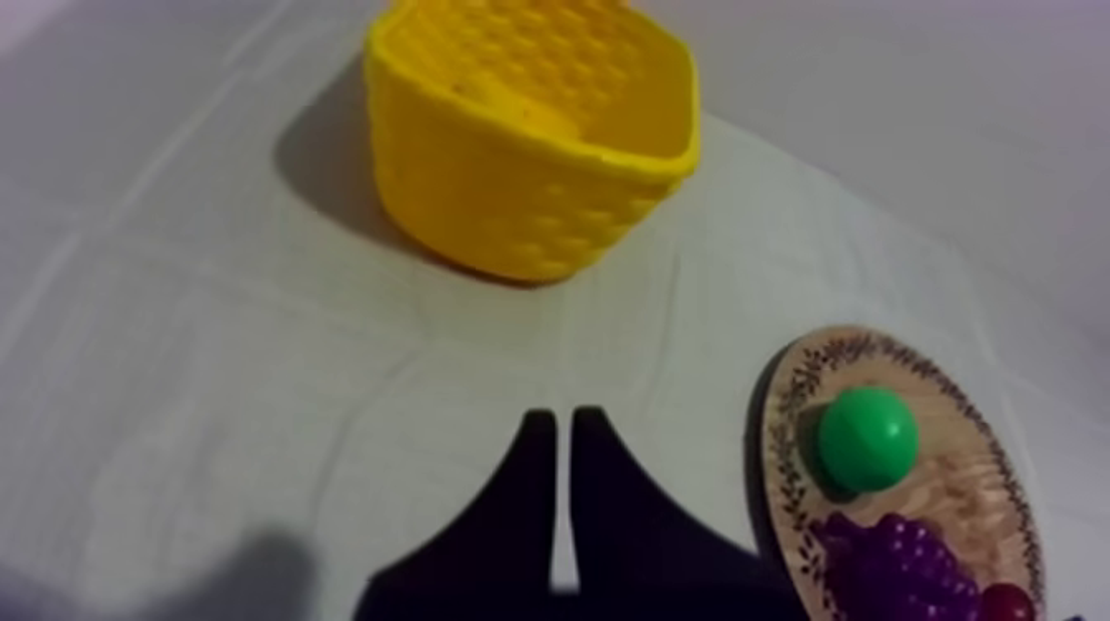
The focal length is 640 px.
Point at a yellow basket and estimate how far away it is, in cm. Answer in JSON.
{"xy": [534, 91], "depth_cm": 50.2}
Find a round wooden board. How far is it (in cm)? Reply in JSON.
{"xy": [962, 493], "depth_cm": 41.6}
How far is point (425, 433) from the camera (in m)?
0.298
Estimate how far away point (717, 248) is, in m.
0.502
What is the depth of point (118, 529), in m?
0.206
